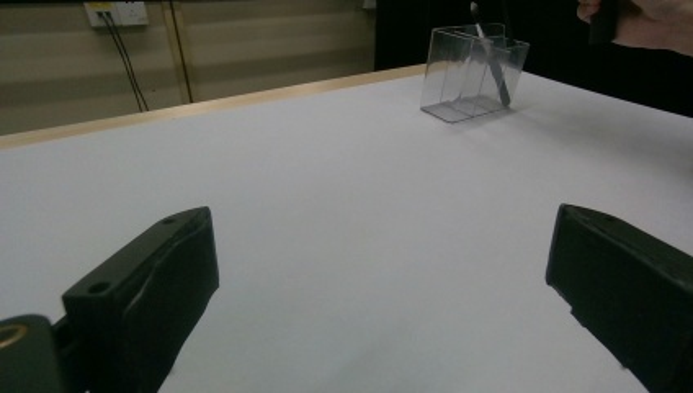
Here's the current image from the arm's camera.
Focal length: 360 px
The depth of the spot at x=430, y=336 is 0.198m.
The picture puts the organizer at pixel x=473, y=74 at a depth of 0.414m.
The distance between the lens and the spot at x=123, y=17 is 1.165m.
